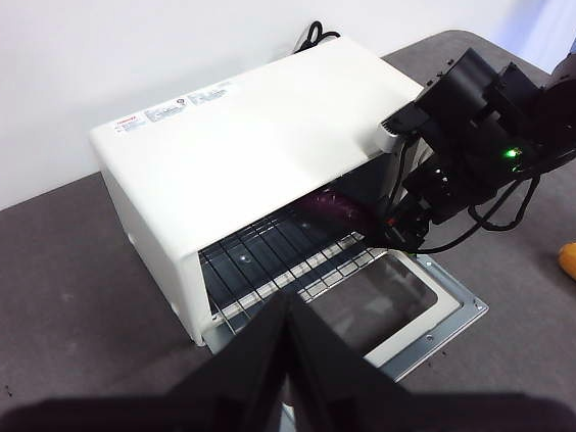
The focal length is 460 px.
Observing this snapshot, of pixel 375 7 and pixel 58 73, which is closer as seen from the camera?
pixel 58 73

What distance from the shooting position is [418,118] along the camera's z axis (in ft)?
1.391

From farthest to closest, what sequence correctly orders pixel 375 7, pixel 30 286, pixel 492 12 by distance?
pixel 492 12, pixel 375 7, pixel 30 286

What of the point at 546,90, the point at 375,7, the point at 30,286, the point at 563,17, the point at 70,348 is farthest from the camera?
the point at 563,17

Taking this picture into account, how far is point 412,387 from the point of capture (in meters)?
0.526

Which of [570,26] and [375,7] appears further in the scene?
[570,26]

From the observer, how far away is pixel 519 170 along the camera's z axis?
390mm

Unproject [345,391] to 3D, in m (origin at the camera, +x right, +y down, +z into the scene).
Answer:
(0.010, 0.029, 0.078)

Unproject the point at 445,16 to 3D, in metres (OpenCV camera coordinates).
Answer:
(0.345, -0.437, 1.020)

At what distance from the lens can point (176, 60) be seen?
70.7cm

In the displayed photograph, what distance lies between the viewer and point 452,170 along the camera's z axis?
43.3cm

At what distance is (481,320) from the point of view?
22.94 inches

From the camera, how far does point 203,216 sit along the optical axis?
0.420m

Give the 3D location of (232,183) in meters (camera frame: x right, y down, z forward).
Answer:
(-0.054, -0.032, 0.447)

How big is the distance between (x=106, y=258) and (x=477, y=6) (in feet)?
3.172

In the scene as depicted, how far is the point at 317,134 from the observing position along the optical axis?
0.495m

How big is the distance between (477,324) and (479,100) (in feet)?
1.014

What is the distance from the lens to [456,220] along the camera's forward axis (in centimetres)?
68.8

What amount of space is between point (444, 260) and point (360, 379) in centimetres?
59.3

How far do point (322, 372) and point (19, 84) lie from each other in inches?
25.67

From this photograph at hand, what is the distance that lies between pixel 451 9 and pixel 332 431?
112.1 centimetres

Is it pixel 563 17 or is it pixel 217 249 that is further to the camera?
pixel 563 17

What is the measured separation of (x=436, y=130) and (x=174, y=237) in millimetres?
253
